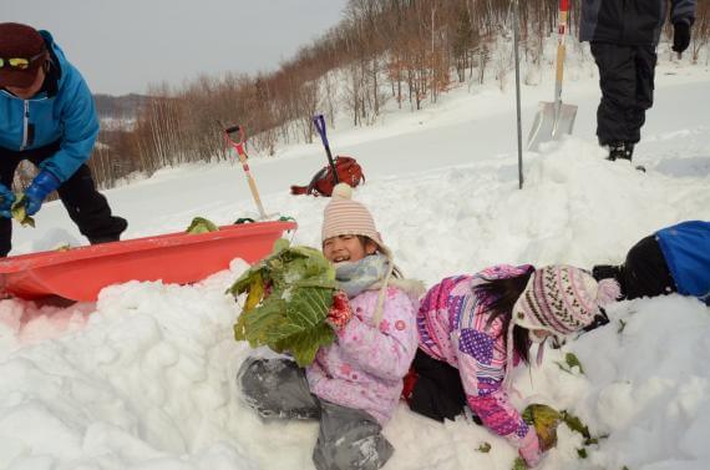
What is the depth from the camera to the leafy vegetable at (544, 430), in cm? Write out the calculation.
Edges: (542, 404), (542, 451)
Actual span parallel to the image plane ≈ 17.5 cm
Apparent span = 451 - 404 = 47 px
Focal length ≈ 470 px
Depth = focal length × actual span / apparent span = 470 × 17.5 / 47 = 175.0 cm
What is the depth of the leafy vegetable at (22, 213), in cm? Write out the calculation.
Edges: (17, 193), (31, 227)
Actual span parallel to the image plane ≈ 20.2 cm
Apparent span = √((31 - 17)² + (227 - 193)²) = 37 px
Depth = focal length × actual span / apparent span = 470 × 20.2 / 37 = 256.6 cm
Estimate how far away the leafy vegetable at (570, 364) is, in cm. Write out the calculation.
Edges: (557, 364), (581, 364)
Actual span parallel to the image plane ≈ 10.5 cm
Apparent span = 581 - 557 = 24 px
Depth = focal length × actual span / apparent span = 470 × 10.5 / 24 = 205.6 cm
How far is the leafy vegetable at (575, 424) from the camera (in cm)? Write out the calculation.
Edges: (560, 410), (589, 438)
Actual span parallel to the image plane ≈ 14.9 cm
Apparent span = √((589 - 560)² + (438 - 410)²) = 40 px
Depth = focal length × actual span / apparent span = 470 × 14.9 / 40 = 175.1 cm
